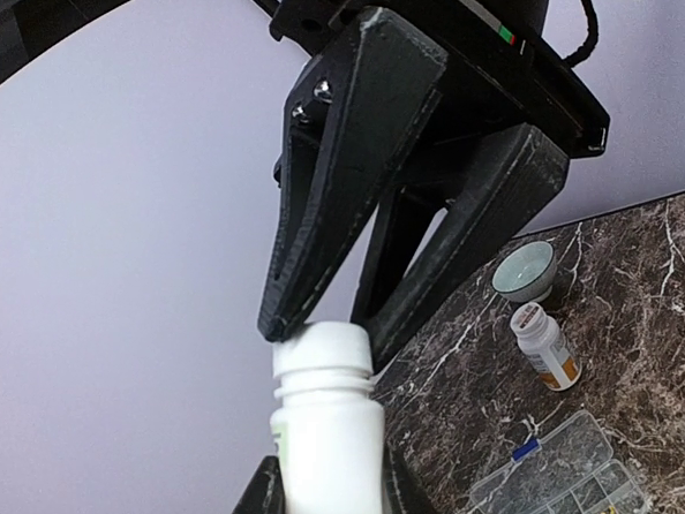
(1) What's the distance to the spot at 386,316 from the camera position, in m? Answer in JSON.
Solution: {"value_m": 0.101}
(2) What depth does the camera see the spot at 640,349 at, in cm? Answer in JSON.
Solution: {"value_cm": 34.1}
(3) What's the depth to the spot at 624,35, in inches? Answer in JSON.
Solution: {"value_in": 16.3}
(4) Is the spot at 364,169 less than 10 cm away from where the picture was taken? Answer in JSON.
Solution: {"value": true}
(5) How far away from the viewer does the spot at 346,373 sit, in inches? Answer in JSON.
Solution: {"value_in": 3.4}
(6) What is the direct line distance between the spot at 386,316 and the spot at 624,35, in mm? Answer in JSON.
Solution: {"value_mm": 612}
